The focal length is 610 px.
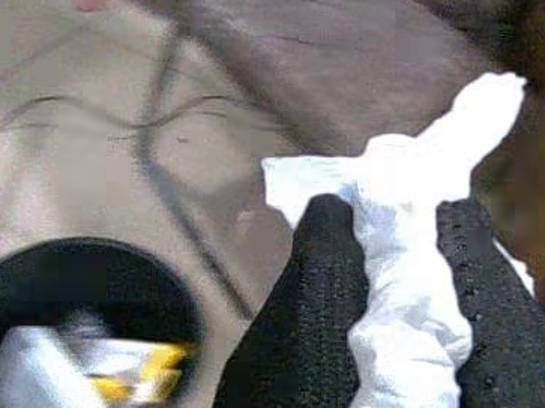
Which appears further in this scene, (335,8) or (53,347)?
(335,8)

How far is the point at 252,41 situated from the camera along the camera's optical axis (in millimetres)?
764

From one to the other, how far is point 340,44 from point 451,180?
0.755m

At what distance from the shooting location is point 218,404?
67 mm

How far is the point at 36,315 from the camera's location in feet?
2.468

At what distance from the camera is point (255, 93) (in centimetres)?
75.1

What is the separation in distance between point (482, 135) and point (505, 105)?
12mm

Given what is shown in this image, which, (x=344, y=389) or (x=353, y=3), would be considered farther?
(x=353, y=3)

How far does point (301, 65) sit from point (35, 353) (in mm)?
440

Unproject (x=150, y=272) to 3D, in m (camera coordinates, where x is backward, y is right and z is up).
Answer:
(-0.734, -0.139, -0.079)

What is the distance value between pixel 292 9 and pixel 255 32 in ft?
0.316

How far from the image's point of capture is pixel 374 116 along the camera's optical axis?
0.700 metres

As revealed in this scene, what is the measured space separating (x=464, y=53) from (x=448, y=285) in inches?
34.30

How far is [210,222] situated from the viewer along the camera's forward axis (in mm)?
1079

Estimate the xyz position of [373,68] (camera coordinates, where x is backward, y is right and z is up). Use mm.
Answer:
(-780, 131, 177)

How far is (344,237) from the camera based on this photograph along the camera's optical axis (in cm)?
7.5

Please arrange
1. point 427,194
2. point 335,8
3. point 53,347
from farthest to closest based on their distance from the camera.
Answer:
point 335,8 > point 53,347 > point 427,194

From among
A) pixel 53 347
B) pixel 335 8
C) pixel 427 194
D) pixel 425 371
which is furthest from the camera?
pixel 335 8

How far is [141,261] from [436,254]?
0.682m

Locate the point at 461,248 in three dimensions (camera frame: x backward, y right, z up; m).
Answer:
(-0.070, 0.022, -0.005)

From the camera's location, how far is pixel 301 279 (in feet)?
0.226

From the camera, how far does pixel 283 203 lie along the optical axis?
0.094 meters

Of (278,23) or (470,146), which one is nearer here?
(470,146)
